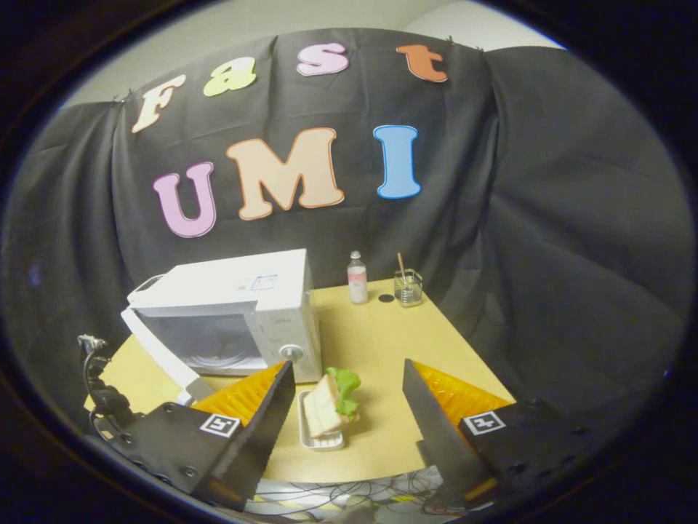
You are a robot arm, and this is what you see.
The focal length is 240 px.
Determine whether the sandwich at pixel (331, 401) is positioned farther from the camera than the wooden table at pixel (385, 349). no
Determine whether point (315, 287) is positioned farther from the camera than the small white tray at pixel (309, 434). yes
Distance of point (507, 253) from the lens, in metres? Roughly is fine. 0.79
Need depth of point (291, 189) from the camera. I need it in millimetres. 718
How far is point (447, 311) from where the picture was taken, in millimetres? 1021
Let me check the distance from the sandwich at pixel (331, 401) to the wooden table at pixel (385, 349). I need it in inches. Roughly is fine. 11
